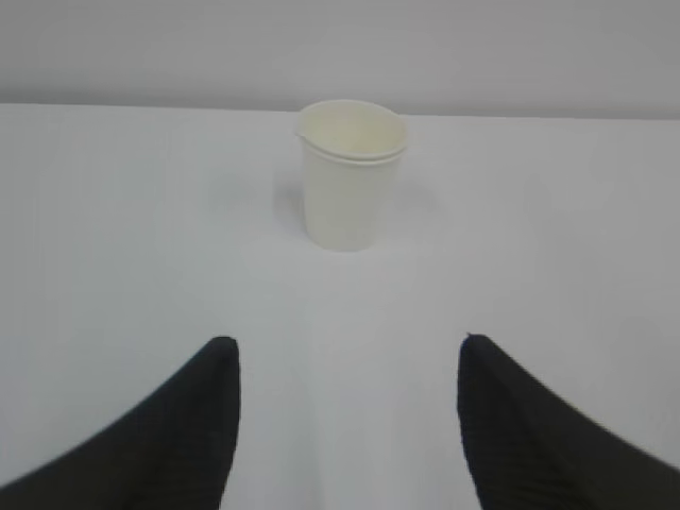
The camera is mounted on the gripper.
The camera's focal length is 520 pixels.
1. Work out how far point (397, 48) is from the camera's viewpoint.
approximately 50.8 centimetres
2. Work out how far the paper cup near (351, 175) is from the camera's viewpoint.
approximately 31.7 centimetres
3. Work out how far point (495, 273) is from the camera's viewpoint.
approximately 36.2 centimetres
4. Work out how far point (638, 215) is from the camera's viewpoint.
approximately 43.6 centimetres
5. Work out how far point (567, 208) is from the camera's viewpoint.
approximately 43.3 centimetres
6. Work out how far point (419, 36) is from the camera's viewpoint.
approximately 50.2 centimetres
